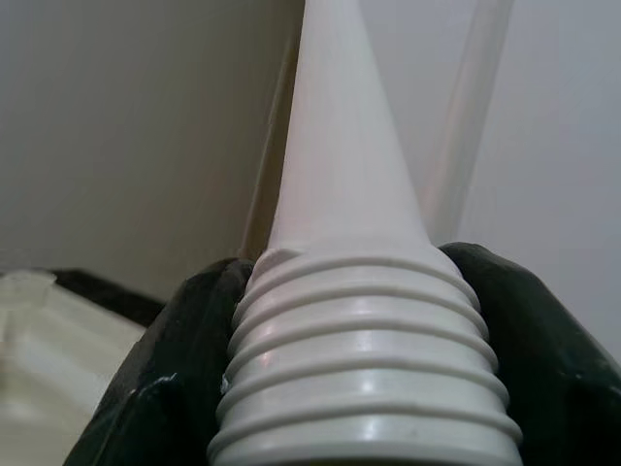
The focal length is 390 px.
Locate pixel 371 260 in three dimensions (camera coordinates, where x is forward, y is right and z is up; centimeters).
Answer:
(6.3, 1.0, -0.5)

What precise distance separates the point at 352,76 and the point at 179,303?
0.226 ft

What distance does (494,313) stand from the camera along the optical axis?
6.8 centimetres

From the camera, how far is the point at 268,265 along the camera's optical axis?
0.07 meters

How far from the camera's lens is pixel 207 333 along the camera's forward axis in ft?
0.21

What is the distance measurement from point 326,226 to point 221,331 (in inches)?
1.03

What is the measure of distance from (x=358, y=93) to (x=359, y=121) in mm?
11

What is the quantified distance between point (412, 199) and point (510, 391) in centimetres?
4.0

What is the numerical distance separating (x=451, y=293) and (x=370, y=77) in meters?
0.06

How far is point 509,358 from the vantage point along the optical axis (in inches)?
2.54

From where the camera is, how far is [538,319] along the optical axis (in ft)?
0.21

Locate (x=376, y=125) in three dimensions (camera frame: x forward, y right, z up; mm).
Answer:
(91, 15, 23)

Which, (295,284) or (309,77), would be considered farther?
(309,77)

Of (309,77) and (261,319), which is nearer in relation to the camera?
(261,319)

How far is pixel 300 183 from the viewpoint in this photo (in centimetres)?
8.1

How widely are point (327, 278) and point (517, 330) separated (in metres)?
0.03

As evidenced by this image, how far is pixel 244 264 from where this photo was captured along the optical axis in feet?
0.27

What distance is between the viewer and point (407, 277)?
6.2 centimetres

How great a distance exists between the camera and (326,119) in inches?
3.49

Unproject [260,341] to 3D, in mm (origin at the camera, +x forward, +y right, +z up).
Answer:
(60, -8, -17)

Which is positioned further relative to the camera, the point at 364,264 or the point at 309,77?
the point at 309,77
